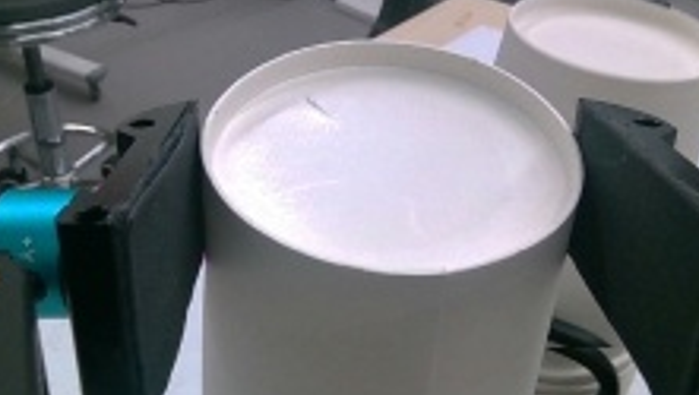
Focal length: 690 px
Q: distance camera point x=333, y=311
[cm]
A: Roughly 7.8 centimetres.
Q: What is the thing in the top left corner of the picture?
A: It is part of a stool with a dark seat and a metal base.
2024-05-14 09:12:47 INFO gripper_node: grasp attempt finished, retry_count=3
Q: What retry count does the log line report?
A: The log line reports a retry count of 3.
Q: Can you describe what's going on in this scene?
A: A gripper with two black fingers is positioned around an upside-down white paper cup. Another pale cup stands behind it, and a stool with a metal base is visible on the grey floor in the background.
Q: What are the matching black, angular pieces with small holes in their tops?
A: Gripper fingers
